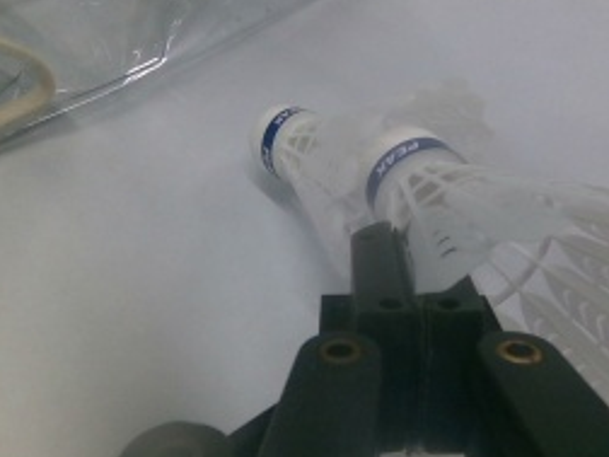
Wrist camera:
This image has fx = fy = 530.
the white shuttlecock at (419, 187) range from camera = 11.7 cm
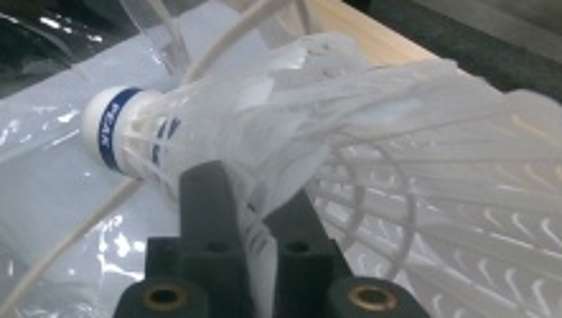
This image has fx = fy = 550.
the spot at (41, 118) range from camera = 42.9 cm
